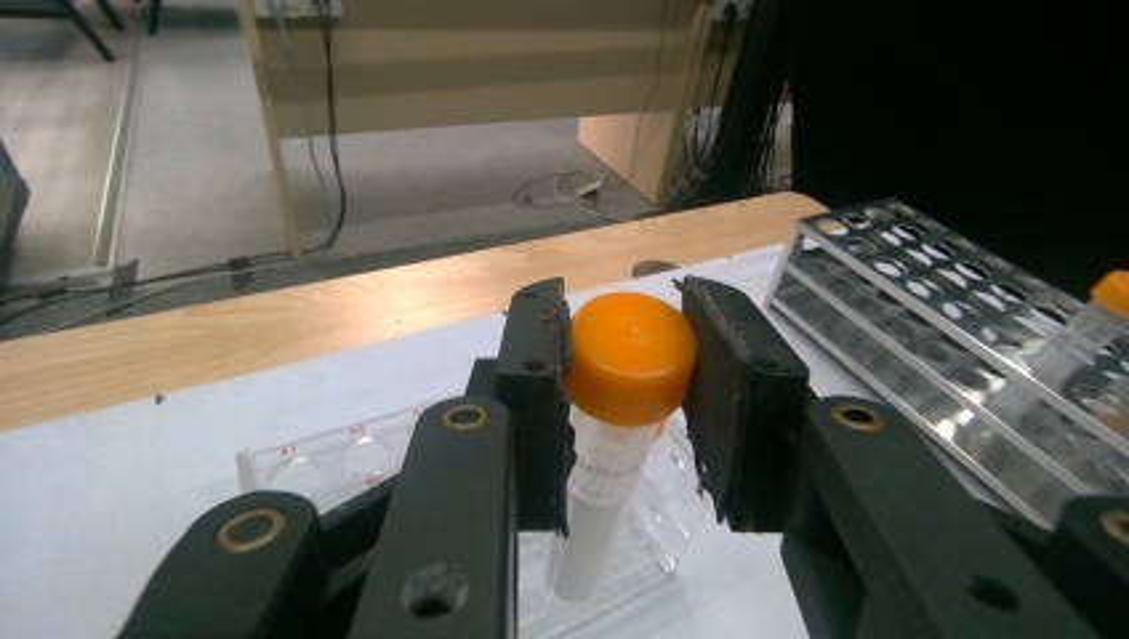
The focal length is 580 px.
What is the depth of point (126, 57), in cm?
254.0
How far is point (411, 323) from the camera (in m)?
0.397
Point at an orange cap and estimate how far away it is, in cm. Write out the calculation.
Position in the image: (632, 336)
Opposite edges: (576, 359), (693, 359)
Apparent span = 693 - 576 = 117 px
Real span ≈ 2.0 cm
Distance from the camera = focal length × real span / apparent span = 580 × 2.0 / 117 = 9.9 cm
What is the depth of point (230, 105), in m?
2.267
